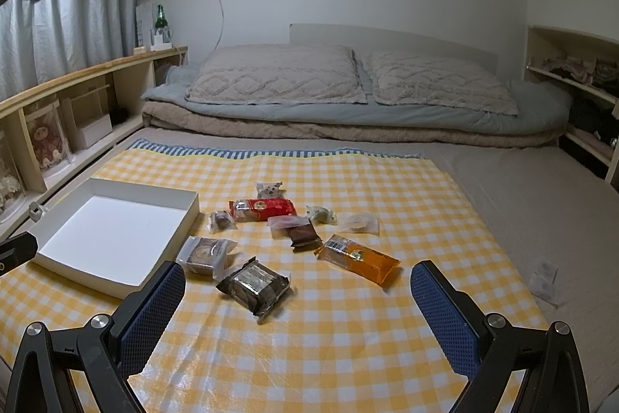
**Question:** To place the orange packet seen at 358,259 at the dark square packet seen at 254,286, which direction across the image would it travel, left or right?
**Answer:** Left

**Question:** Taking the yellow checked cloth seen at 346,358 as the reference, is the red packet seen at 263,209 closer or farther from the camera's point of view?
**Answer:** Farther

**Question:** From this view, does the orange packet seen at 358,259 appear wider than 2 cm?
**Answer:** Yes

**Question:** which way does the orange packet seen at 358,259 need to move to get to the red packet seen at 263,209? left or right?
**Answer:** Left

